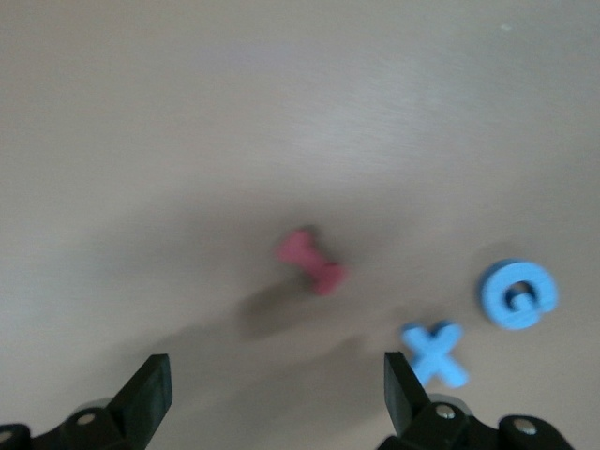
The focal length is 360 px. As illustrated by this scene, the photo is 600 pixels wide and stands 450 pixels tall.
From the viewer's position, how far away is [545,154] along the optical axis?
0.17 m

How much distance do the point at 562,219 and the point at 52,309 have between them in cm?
26.4

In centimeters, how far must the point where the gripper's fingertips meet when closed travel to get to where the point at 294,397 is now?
4.3

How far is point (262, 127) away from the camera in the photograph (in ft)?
0.57

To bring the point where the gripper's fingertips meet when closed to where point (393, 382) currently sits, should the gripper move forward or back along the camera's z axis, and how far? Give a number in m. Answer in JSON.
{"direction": "back", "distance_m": 0.030}

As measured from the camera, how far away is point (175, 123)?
175 millimetres

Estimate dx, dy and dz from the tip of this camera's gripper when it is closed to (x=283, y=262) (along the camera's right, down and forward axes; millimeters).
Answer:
(1, -41, 20)

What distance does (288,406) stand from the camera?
0.19 m

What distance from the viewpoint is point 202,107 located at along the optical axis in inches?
6.85

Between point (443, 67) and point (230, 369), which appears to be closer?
point (443, 67)

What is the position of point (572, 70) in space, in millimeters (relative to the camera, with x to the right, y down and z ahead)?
(125, -72, 167)

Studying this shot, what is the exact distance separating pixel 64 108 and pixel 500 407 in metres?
0.27

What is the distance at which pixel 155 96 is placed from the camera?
0.17 meters

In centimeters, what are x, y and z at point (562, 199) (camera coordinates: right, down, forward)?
(12.7, -1.3, 17.5)

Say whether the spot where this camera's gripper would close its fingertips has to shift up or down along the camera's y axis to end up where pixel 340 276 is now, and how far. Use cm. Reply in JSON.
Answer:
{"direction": "up", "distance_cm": 3.5}

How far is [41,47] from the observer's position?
0.565ft

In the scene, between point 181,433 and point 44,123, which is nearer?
point 44,123

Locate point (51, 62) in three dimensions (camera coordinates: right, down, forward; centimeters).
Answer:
(-12.1, -7.9, 17.3)

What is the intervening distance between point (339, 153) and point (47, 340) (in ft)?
0.60

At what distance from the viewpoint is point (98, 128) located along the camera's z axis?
0.18 metres

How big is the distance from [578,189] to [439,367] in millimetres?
111

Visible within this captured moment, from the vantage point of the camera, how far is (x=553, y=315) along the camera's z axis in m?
0.18

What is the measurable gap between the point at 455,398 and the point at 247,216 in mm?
145

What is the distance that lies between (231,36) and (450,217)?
0.14 m
